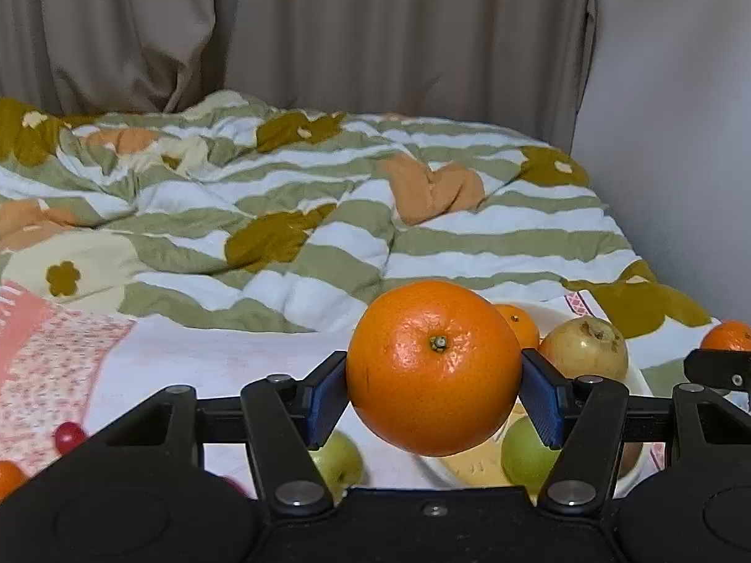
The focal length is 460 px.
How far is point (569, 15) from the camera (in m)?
1.210
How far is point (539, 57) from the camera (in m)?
1.353
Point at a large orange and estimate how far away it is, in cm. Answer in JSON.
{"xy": [434, 361], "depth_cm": 12.5}
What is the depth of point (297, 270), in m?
0.647
